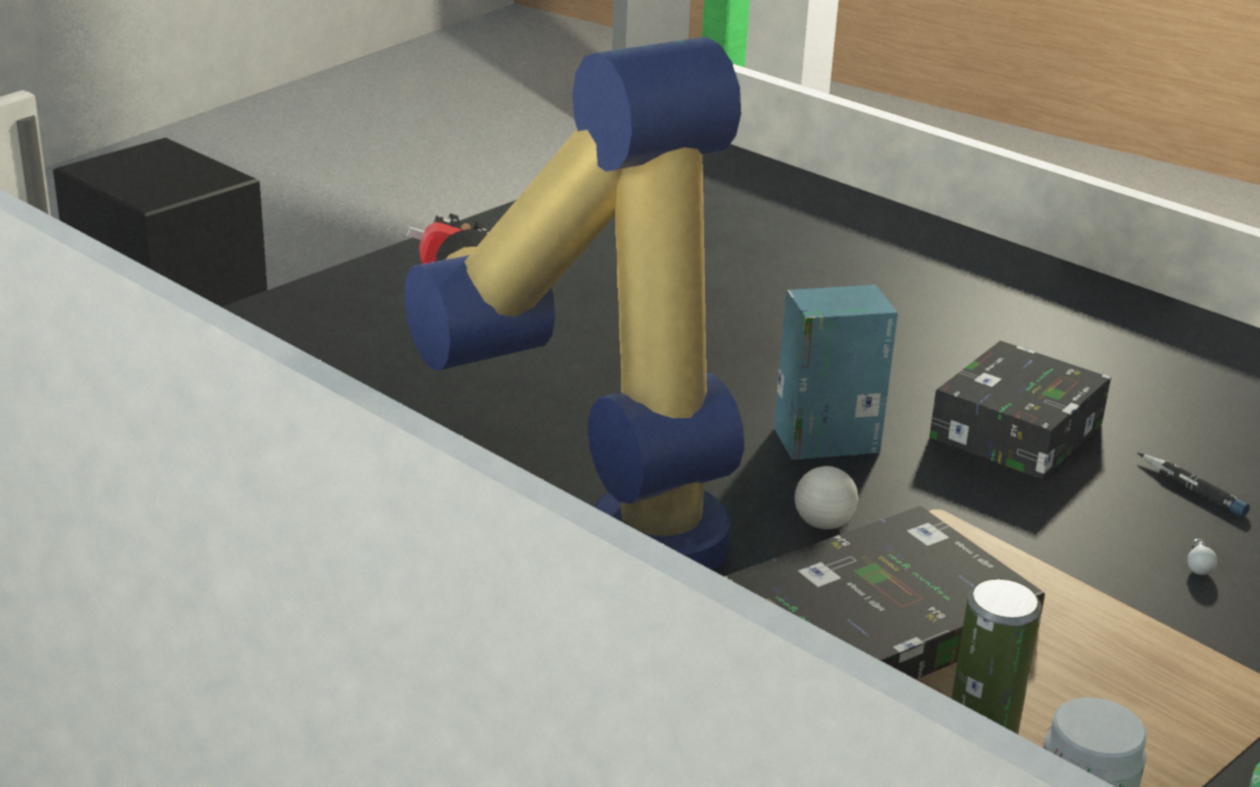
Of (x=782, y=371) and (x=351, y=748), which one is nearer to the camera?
(x=351, y=748)

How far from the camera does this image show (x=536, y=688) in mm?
1024

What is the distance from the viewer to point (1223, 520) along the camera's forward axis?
161.1 cm

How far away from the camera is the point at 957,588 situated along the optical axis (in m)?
1.435

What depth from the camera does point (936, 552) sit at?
1482 millimetres

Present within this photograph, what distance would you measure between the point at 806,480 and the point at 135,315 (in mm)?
626

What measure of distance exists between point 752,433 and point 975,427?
21.7 cm

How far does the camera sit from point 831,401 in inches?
65.10

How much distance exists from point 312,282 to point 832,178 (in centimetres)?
73.7

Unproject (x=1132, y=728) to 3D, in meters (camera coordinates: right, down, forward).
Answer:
(0.338, 0.226, 1.167)

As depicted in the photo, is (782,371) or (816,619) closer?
(816,619)

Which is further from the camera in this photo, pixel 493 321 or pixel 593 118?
pixel 493 321

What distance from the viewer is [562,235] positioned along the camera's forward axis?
141.8 cm

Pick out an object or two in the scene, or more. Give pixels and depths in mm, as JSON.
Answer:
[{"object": "marker", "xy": [1199, 486], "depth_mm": 1642}, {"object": "can", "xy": [997, 651], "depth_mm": 1247}]

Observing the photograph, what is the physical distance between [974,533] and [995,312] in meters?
0.476

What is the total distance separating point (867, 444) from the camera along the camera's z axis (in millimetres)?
1687

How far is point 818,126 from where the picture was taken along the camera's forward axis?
2.308m

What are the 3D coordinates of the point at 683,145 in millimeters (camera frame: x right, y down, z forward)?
(42, -194, 1354)
